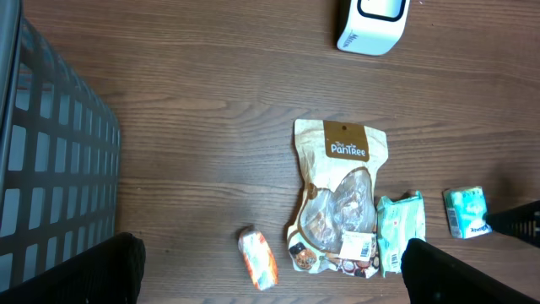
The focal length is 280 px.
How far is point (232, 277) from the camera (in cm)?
39.1
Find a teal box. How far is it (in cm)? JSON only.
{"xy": [464, 198], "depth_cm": 42.8}
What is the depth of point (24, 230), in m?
0.160
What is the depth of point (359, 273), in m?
0.397
